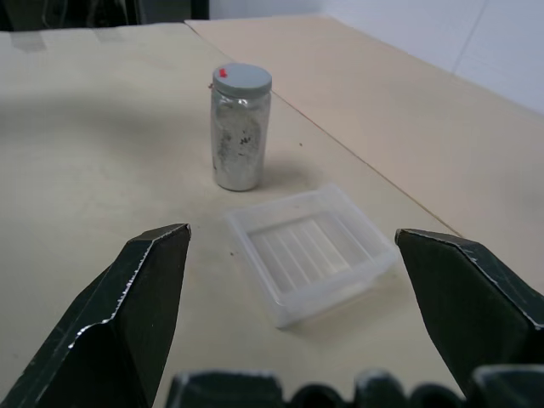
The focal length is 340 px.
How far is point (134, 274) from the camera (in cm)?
6.6
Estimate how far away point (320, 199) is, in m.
0.344
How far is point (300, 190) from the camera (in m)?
0.355
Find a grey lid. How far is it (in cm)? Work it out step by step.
Position in the image: (244, 81)
Endpoints: (214, 77), (271, 84)
Size in pixels = √((271 - 214)² + (84 - 77)²) = 57 px
Real size ≈ 4.9 cm
Distance from the camera = focal length × real size / size in pixels = 340 × 4.9 / 57 = 29.2 cm
